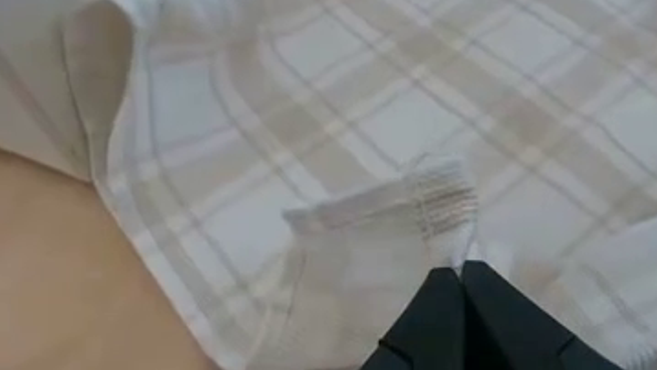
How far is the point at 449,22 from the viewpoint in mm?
296

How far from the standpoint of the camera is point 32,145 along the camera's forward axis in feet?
0.823

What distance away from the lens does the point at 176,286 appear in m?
0.223

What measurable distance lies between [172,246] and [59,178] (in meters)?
0.065

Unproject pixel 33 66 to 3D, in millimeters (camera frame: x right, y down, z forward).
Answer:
(-101, -41, 216)

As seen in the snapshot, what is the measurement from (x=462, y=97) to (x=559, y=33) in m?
0.067

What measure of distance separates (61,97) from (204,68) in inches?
2.32

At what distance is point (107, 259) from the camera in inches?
9.25

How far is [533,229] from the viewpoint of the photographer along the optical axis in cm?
22.1

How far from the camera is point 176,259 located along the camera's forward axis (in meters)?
0.230

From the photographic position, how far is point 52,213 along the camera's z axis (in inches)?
9.85

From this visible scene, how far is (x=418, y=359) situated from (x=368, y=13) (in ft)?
0.855

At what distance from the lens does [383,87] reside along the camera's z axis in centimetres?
27.5

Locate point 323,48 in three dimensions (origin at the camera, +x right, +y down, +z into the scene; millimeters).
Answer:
(-2, -66, 291)

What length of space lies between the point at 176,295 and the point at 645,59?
0.235 metres

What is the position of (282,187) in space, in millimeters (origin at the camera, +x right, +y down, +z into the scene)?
(-18, 1, 247)

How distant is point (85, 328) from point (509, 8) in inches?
9.51

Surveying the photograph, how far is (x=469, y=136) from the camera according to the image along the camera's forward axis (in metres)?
0.252

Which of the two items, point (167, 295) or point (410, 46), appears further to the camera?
point (410, 46)
